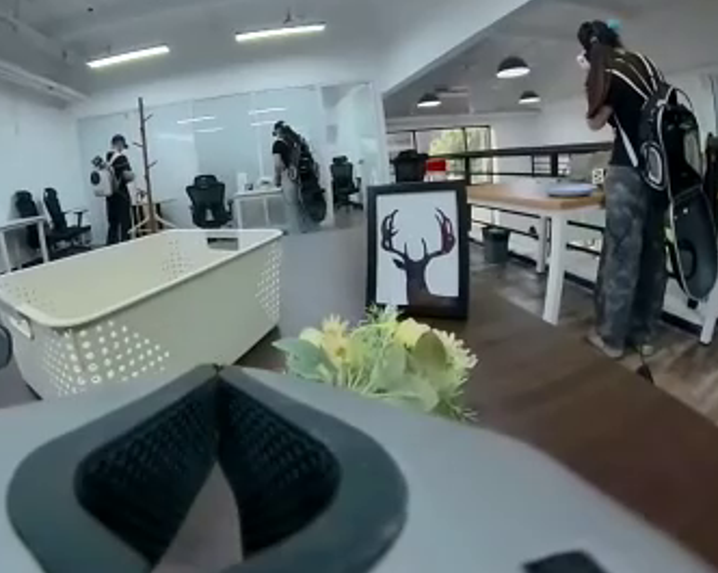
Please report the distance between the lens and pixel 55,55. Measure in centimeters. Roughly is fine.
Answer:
257 centimeters.
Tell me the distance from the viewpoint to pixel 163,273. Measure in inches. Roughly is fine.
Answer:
21 inches.
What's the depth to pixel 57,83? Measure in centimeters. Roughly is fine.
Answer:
278 centimeters.
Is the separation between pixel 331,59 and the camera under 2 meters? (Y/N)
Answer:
N.
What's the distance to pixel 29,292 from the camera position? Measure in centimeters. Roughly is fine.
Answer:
28 centimeters.
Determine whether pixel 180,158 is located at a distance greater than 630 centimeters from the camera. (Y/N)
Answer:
N.
